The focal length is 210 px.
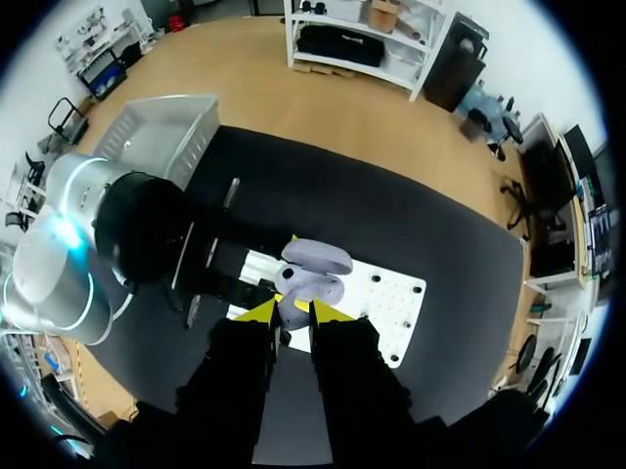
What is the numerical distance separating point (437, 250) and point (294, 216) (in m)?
0.27

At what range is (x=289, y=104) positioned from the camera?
52.79 inches

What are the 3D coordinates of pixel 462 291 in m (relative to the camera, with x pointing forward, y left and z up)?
(0.298, -0.313, -0.125)

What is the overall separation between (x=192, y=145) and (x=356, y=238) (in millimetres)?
332

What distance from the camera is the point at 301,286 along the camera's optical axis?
0.456ft

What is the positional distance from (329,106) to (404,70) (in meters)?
0.78

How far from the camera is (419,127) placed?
4.304 feet

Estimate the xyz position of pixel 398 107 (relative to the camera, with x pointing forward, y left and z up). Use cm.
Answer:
(136.2, -80.3, 98.8)

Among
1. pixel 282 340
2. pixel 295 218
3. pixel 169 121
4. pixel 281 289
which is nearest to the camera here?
pixel 281 289

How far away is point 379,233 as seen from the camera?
32.9 cm

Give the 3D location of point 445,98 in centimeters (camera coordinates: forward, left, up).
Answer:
(129.3, -135.0, 121.4)

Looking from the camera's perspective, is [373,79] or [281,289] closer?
[281,289]

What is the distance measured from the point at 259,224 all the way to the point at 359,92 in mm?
1633

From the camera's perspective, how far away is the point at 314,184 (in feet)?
1.15

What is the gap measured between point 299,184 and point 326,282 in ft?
0.79

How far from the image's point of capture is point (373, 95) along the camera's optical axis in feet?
4.56

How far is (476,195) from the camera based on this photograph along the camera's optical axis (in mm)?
1166

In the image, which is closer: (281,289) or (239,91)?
(281,289)

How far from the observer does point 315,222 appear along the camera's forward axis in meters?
0.33

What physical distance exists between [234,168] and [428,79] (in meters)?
2.11

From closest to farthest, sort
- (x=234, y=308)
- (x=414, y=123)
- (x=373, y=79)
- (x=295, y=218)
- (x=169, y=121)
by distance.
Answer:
(x=234, y=308) → (x=295, y=218) → (x=169, y=121) → (x=414, y=123) → (x=373, y=79)

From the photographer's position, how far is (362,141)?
125.9 cm

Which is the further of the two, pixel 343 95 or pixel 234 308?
pixel 343 95
